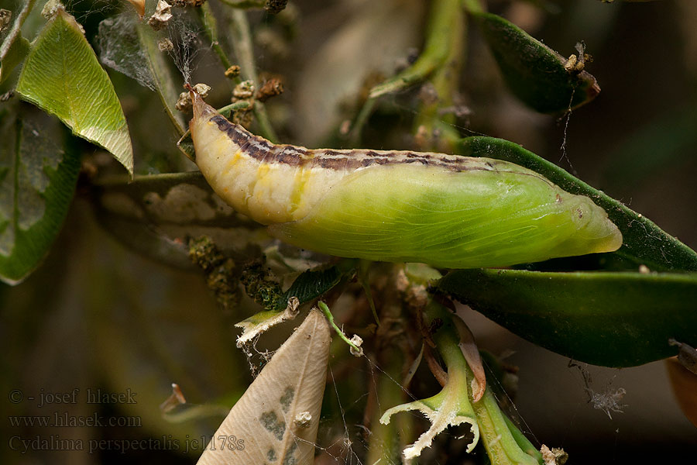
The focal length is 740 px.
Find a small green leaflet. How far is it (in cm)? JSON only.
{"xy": [75, 87], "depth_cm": 3.3}
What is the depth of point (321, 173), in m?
0.031
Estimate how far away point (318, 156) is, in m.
0.032
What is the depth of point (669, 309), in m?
0.028
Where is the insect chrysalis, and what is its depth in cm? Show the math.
Position in the image: (397, 201)
Endpoints: (196, 161), (620, 239)
Size in the image = √((620 − 196)² + (239 − 161)²) = 431 px
Real size ≈ 1.8 cm
Distance = focal length × real size / size in the image = 740 × 1.8 / 431 = 3.1 cm
